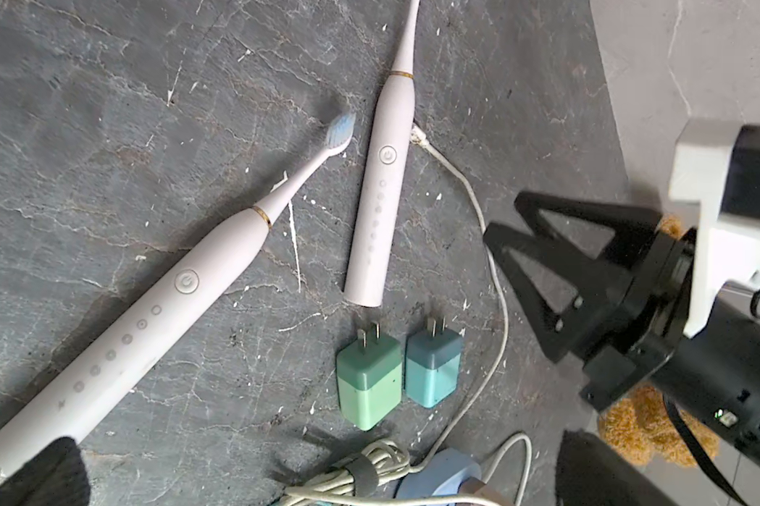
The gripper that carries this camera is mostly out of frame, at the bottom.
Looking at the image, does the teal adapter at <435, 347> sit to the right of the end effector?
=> Yep.
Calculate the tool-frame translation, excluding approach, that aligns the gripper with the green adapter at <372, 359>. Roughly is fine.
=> Move 0.03 m right and 0.14 m down.
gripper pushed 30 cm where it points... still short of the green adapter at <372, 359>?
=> Nope.
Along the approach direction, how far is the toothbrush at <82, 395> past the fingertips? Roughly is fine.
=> Around 0.07 m forward.
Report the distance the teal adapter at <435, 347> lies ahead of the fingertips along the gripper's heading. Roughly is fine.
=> Estimated 0.21 m.
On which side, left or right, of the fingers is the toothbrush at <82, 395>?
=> I'd say left.
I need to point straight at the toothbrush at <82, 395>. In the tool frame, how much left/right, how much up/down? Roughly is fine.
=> The sideways and vertical offset from the gripper's axis to the toothbrush at <82, 395> is 0.09 m left and 0.06 m down.
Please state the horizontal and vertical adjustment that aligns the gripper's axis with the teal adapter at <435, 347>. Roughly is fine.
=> Move the gripper 0.08 m right and 0.17 m down.
